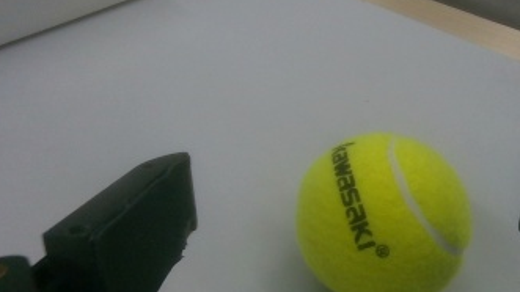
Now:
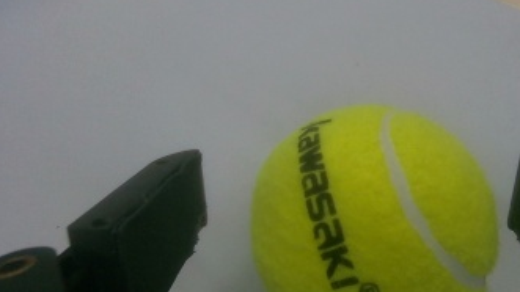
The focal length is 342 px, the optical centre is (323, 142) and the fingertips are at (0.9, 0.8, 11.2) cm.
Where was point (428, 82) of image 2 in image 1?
[427, 116]
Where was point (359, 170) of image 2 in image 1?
[374, 174]
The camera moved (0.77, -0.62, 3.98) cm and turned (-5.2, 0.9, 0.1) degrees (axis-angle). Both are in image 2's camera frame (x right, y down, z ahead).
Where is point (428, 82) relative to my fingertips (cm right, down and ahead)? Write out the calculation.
Match in image 1: (427, 116)
Lens distortion: small
With the camera's turn undone = (427, 116) rotated by (5.2, -0.9, -0.1) degrees = (422, 84)
Shift in x = 422 − 428 = -6 px, too small to triangulate
Depth ≈ 18.9 cm
Right of the camera = (x − centre x) × depth / focal length = (428 − 323) × 18.9 / 342 = 5.8 cm
Down from the camera = (y − centre y) × depth / focal length = (82 − 142) × 18.9 / 342 = -3.3 cm
Offset = (right, down, depth) − fingertips = (5.8, -3.3, 18.9) − (0.9, 0.8, 11.2) = (4.9, -4.1, 7.7) cm
Between the fingers? no
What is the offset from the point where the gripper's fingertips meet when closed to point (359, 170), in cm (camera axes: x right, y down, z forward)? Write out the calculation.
Match in image 1: (374, 174)
Lens distortion: small
With the camera's turn undone = (374, 174) rotated by (5.2, -0.9, -0.1) degrees = (368, 143)
Shift in y = 143 − 170 = -27 px
Pixels from centre = 143 − 142 = 1 px
Depth = (focal length × move down − pixels from centre × move ahead) / shift = (342 × (-0.62) − 1 × 3.98) / (-27) = (-212.04 − 3.98) / (-27) = -216.02 / (-27) = 8.0 cm
Right of the camera = (x − centre x) × depth / focal length = (359 − 323) × 8.0 / 342 = 0.8 cm
Down from the camera = (y − centre y) × depth / focal length = (170 − 142) × 8.0 / 342 = 0.7 cm
Offset = (right, down, depth) − fingertips = (0.8, 0.7, 8.0) − (0.9, 0.8, 11.2) = (-0.1, -0.1, -3.2) cm
Between the fingers? maybe
